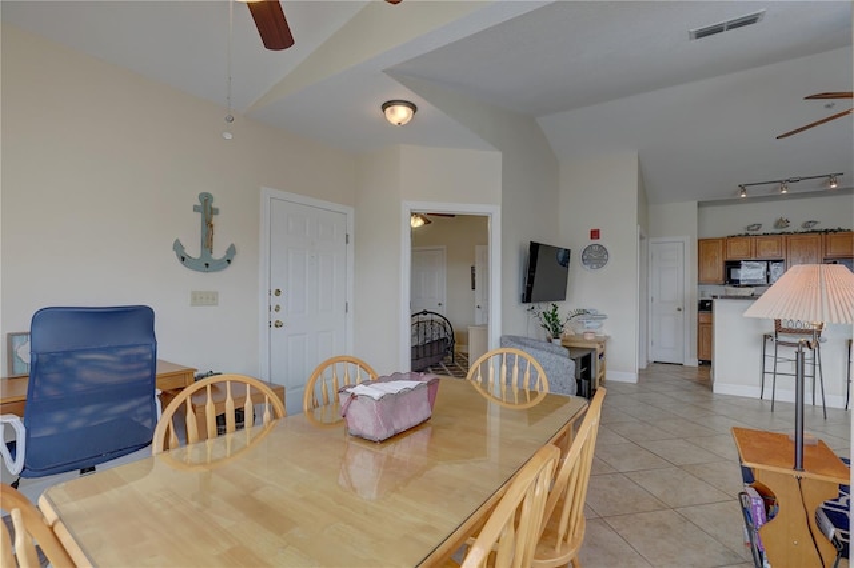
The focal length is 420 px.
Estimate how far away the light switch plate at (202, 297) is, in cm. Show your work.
Edges: (190, 298), (218, 298)
True size ≈ 20.8 cm
Size in the image = 218 - 190 = 28 px
Depth = focal length · true size / size in the image = 420 · 20.8 / 28 = 312.0 cm
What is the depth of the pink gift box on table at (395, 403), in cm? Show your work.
Edges: (339, 411), (439, 382)
True size ≈ 34.8 cm
Size in the image = √((439 - 339)² + (411 - 382)²) = 104 px
Depth = focal length · true size / size in the image = 420 · 34.8 / 104 = 140.5 cm
